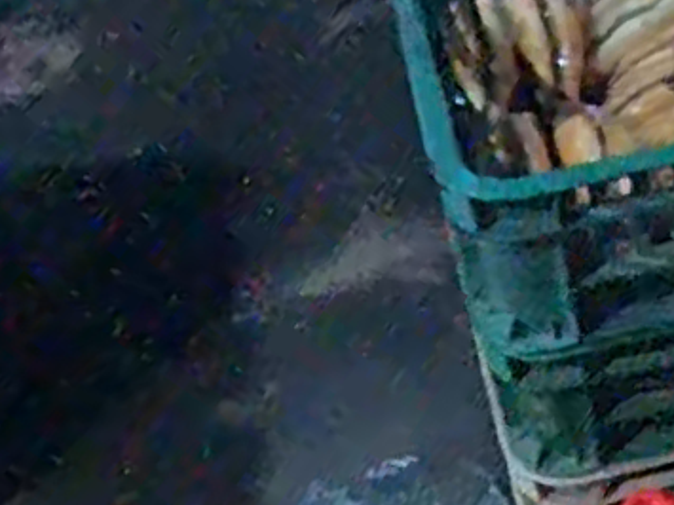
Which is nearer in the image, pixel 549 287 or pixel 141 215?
pixel 549 287

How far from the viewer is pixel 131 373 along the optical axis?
3.766ft

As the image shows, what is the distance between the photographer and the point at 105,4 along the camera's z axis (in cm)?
100.9

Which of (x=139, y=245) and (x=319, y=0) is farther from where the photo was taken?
(x=139, y=245)

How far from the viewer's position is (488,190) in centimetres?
63.0

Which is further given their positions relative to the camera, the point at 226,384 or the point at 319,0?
the point at 226,384

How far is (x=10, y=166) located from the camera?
3.590 ft

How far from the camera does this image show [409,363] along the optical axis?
3.571 feet

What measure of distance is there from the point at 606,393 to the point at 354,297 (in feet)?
1.286

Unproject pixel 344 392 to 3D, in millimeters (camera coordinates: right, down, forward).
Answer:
(9, 136, 1118)

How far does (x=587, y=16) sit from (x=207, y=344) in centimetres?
50.1

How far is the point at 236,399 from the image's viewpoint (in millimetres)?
1148

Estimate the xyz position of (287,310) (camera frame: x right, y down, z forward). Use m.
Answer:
(-0.044, 0.055, 1.103)

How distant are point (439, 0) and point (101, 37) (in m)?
0.325

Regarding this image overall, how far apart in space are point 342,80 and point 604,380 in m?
0.383

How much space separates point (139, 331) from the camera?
1134 millimetres

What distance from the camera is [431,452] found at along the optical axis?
109.7cm

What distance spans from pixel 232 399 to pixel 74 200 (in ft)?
0.784

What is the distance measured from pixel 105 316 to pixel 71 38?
0.263 meters

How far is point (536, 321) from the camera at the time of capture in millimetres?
691

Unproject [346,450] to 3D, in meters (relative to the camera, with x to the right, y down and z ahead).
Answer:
(0.011, 0.195, 1.123)

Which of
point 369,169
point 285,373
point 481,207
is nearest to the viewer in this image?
point 481,207

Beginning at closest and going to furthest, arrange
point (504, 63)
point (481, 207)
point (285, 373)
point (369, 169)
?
point (481, 207) < point (504, 63) < point (369, 169) < point (285, 373)
